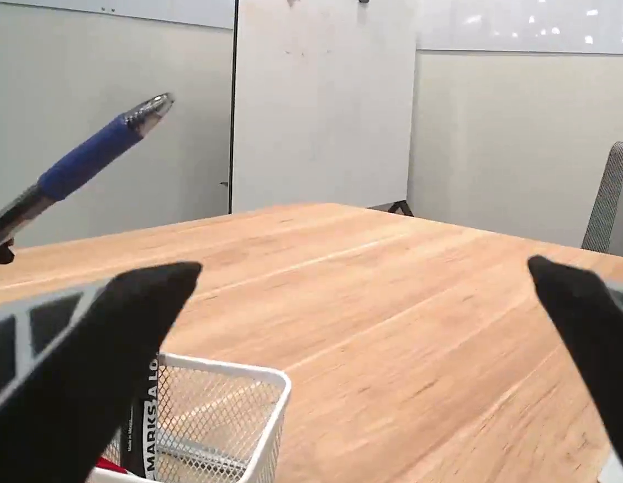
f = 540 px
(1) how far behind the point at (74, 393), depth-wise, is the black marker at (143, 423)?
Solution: 0.21 meters
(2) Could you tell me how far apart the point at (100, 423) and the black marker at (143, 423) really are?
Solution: 0.22 meters
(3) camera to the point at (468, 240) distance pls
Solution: 0.95 meters
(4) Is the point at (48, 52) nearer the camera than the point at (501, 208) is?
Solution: Yes
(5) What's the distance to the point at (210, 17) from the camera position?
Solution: 2.27 meters
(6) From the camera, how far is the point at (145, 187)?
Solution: 2.27 meters
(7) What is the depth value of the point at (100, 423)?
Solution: 0.09 meters
